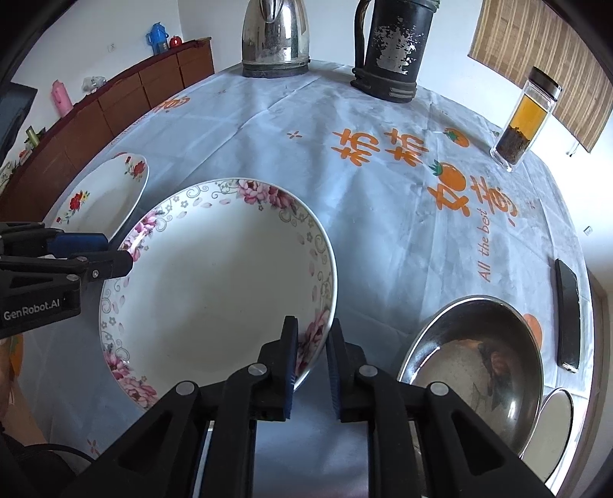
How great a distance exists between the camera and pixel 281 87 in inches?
14.10

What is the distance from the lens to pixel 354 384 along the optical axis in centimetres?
7.3

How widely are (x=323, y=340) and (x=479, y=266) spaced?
0.619ft

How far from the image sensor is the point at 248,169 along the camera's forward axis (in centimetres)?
23.5

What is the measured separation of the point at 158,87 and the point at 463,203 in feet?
7.371

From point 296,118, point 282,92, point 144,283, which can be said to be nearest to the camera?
point 144,283

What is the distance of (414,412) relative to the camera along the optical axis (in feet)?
0.203

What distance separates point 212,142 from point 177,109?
0.189 m

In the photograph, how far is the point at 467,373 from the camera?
4.82 inches

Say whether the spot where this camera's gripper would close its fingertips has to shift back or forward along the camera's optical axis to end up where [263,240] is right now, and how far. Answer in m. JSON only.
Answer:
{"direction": "forward", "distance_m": 0.041}

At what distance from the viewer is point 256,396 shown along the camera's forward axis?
0.226ft

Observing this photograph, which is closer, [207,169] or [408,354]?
[408,354]

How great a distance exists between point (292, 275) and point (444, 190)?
0.212m

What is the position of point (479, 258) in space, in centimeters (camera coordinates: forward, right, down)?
(19.7, 17.6, -0.6)

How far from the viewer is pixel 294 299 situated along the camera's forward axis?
0.149 m

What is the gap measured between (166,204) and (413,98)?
511 mm

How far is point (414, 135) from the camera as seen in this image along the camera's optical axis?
0.960 ft

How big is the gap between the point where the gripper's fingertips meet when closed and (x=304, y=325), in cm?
0.5

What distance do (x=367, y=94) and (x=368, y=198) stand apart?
0.998 feet

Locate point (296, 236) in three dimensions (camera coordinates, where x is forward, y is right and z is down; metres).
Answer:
(0.157, -0.009, -0.018)

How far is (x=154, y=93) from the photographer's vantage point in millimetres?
1238

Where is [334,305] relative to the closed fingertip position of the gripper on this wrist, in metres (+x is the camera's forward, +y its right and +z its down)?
(-0.012, 0.012, -0.015)

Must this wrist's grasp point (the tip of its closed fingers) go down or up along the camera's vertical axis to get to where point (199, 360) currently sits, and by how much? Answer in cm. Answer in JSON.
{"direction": "down", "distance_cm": 2.9}

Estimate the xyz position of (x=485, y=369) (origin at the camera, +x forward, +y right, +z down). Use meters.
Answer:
(0.116, 0.122, 0.073)

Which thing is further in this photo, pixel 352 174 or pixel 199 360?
pixel 352 174

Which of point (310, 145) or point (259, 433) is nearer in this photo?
point (259, 433)

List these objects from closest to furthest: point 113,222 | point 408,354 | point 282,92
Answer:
1. point 408,354
2. point 113,222
3. point 282,92
